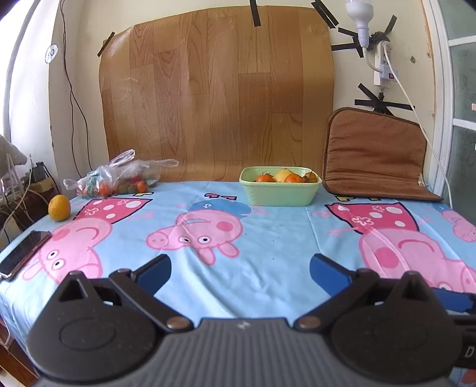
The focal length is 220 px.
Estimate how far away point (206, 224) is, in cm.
39.2
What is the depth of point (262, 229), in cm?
36.8
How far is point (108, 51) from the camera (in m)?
0.527
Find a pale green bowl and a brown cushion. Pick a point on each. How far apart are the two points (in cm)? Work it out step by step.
Pale green bowl: pixel (261, 194), depth ≈ 44.1 cm
Brown cushion: pixel (374, 155), depth ≈ 57.9 cm
Difference across the image ≈ 38.3 cm
Depth difference = 57.9 - 44.1 = 13.8 cm
Straight-line distance = √(difference across the image² + depth difference²) = √(38.3² + 13.8²) = 40.7 cm
